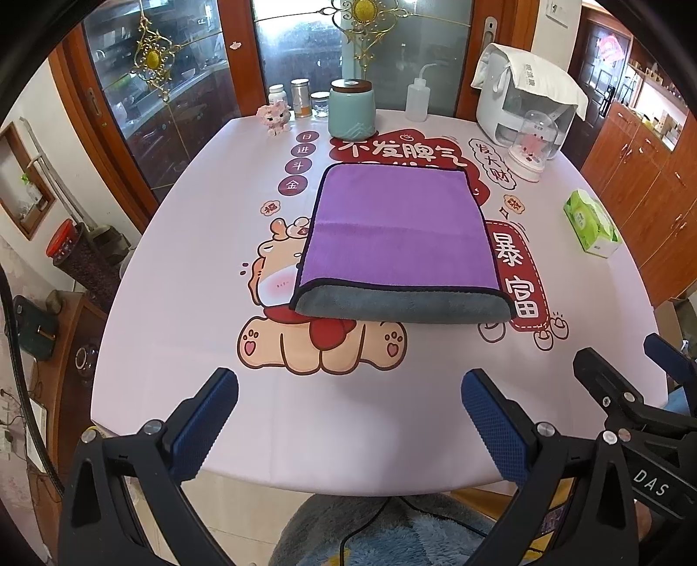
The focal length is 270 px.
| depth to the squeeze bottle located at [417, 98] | 55.7 cm |
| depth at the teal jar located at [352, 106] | 46.4 cm |
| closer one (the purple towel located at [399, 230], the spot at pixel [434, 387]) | the spot at pixel [434, 387] |
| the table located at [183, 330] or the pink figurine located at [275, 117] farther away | the pink figurine |
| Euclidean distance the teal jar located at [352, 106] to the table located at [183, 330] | 52.8 cm |
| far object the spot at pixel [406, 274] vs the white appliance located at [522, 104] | the white appliance located at [522, 104] |
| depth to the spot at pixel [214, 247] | 39.8 cm |
